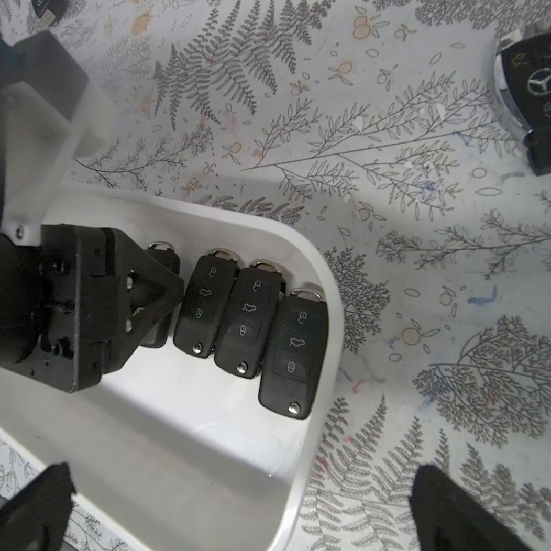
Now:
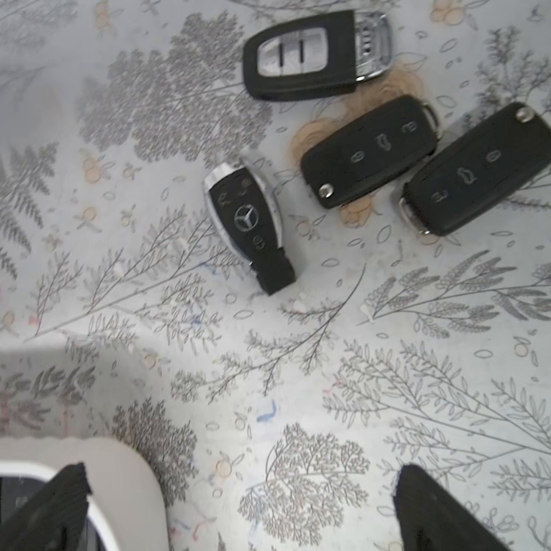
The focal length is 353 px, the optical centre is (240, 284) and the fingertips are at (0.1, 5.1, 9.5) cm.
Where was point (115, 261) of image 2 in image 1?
[357, 115]
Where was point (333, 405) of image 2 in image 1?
out of view
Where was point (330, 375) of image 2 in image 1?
out of view
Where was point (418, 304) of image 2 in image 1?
out of view
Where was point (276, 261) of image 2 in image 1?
out of view
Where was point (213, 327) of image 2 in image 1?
[447, 197]
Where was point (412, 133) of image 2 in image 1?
out of view
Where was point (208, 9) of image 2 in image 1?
out of view
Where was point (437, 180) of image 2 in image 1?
out of view
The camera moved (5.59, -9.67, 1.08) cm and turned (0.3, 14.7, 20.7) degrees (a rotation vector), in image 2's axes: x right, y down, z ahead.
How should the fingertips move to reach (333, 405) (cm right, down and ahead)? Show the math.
In image 1: out of view, so can't triangulate
Estimated depth ≈ 19.0 cm
Right of the camera ≈ 5.0 cm
Down from the camera ≈ 6.1 cm
From the fingertips = (right, down, depth) - fingertips = (5.0, 6.1, 19.0) - (0.1, 5.1, 9.5) = (4.9, 1.0, 9.5) cm
Between the fingers? no
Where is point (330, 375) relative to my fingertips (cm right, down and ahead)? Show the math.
In image 1: out of view, so can't triangulate
Estimated depth ≈ 19.1 cm
Right of the camera ≈ 4.9 cm
Down from the camera ≈ 4.6 cm
From the fingertips = (right, down, depth) - fingertips = (4.9, 4.6, 19.1) - (0.1, 5.1, 9.5) = (4.8, -0.5, 9.6) cm
Between the fingers? no
